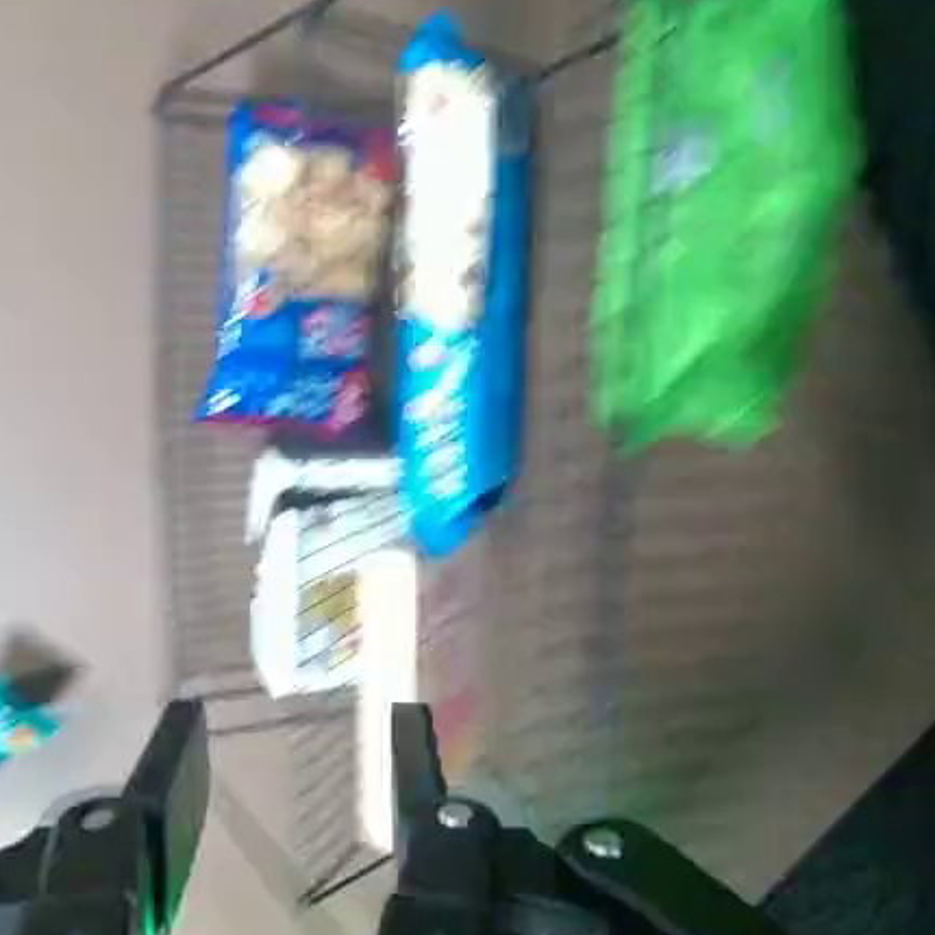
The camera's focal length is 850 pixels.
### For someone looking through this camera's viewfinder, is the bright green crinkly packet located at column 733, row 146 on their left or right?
right

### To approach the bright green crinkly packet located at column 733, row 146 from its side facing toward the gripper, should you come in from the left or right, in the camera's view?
left

